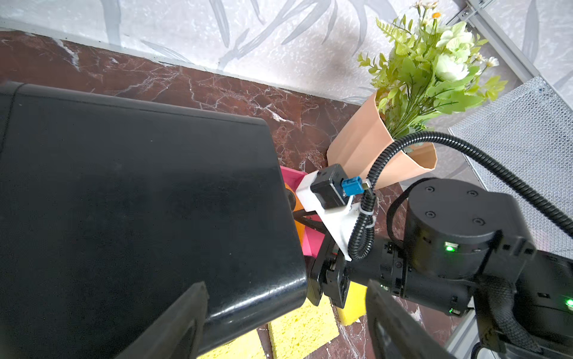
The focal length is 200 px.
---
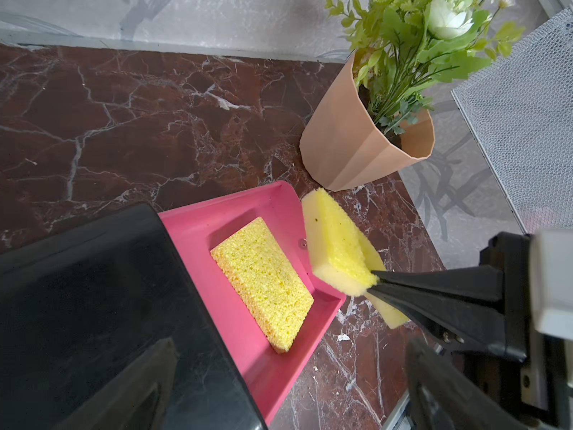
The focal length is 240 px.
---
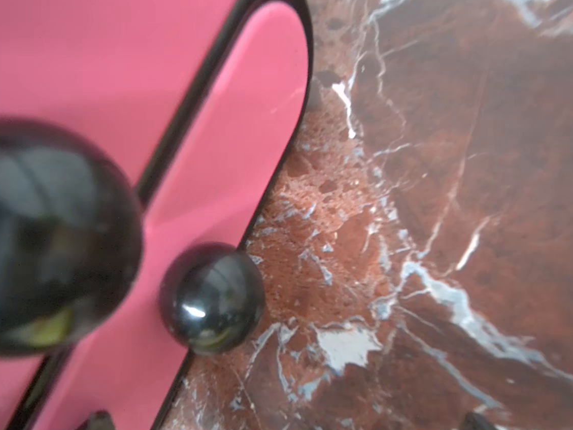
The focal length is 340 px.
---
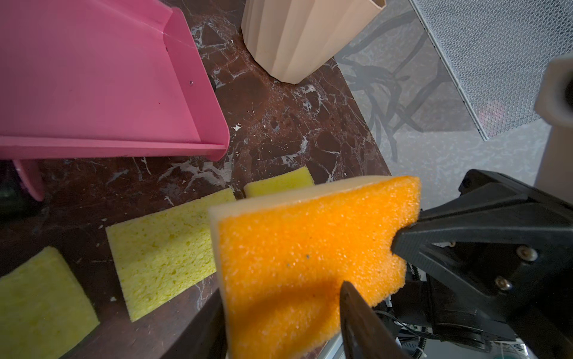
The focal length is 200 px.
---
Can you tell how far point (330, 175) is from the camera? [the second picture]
approx. 45.7 centimeters
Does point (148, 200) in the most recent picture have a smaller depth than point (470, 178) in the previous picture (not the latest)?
nope
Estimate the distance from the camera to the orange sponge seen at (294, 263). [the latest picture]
approx. 7.7 centimeters
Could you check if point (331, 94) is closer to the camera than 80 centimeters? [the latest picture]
yep
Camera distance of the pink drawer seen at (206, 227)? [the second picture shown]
approx. 24.3 centimeters
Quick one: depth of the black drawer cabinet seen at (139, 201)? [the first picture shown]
approx. 13.3 centimeters
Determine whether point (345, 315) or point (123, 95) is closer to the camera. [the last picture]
point (345, 315)
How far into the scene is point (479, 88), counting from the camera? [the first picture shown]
approx. 33.5 centimeters
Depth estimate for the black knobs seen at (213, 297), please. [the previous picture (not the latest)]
approx. 9.1 centimeters
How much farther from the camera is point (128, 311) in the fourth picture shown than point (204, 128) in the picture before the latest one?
7.3 centimeters
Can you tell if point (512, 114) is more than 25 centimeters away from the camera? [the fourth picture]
yep
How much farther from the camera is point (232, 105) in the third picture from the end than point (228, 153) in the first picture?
27.3 centimeters
